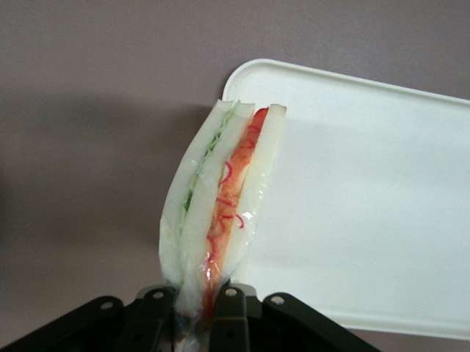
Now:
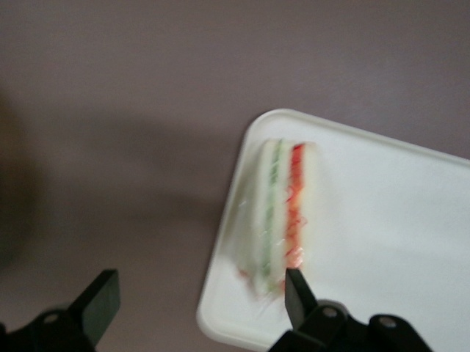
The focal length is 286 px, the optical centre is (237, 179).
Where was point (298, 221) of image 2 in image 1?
moved
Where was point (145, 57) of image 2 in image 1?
[91, 9]
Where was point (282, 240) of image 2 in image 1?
moved
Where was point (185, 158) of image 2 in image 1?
[156, 127]
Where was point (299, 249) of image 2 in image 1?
moved
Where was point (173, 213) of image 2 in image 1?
[152, 191]
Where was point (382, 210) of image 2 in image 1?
[375, 162]
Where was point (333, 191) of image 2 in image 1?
[322, 146]
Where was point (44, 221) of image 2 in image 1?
out of view
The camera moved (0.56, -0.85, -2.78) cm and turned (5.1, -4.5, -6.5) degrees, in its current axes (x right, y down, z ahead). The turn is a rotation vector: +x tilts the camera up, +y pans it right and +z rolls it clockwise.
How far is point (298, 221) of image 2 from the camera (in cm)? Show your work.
In image 1: it moved, so can't triangulate
Depth ≈ 23.4 cm
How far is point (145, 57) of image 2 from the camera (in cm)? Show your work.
In image 1: (91, 9)
Lens distortion: small
Corrected for the turn = (91, 9) rotated by (-5.1, 4.5, 6.5) degrees = (141, 34)
Parallax in y = 34 - 57 = -23 px
Pixels from centre = 34 - 179 = -145 px
Depth = (focal length × move down - pixels from centre × move ahead) / parallax = (286 × (-0.85) - (-145) × (-2.78)) / (-23) = (-243.1 - 403.1) / (-23) = -646.2 / (-23) = 28.1 cm
